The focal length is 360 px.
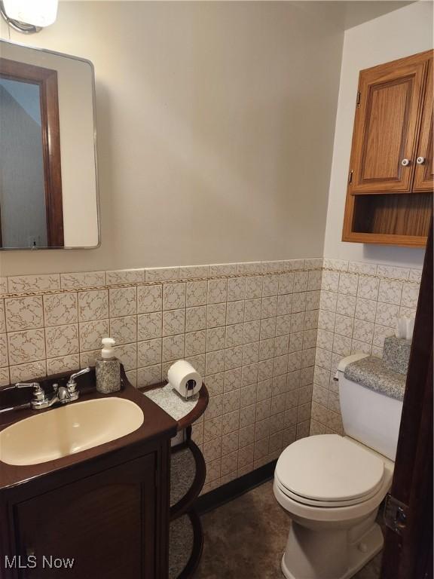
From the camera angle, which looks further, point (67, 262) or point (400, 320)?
point (400, 320)

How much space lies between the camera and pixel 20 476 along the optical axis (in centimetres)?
84

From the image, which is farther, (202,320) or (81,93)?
(202,320)

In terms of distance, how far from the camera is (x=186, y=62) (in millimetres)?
1372

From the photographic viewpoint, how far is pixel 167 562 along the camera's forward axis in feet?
3.84

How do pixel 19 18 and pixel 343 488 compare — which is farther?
pixel 343 488

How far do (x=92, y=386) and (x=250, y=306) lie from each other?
2.63ft

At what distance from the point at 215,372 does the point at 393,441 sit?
0.80m

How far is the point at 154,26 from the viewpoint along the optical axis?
127 cm

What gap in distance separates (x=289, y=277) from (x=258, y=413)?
0.73 m

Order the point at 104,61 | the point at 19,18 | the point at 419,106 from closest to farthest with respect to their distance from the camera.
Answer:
the point at 19,18 < the point at 104,61 < the point at 419,106

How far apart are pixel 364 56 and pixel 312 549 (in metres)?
2.22

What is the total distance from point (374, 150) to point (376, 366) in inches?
38.2

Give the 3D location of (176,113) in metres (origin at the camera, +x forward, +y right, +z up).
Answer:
(1.38, -0.15, 0.67)

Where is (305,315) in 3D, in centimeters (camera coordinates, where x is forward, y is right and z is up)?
(201, 49, -14)

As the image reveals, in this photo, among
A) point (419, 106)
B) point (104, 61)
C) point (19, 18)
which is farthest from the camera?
point (419, 106)

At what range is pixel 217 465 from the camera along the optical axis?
1794mm

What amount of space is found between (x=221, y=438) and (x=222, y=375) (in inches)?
13.1

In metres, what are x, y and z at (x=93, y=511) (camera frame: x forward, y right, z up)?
(0.97, -0.33, -0.59)

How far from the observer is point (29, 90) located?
3.47 ft

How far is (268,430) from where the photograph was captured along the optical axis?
6.51 feet

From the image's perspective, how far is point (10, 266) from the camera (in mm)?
1116

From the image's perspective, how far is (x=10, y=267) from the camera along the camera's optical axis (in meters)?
1.12
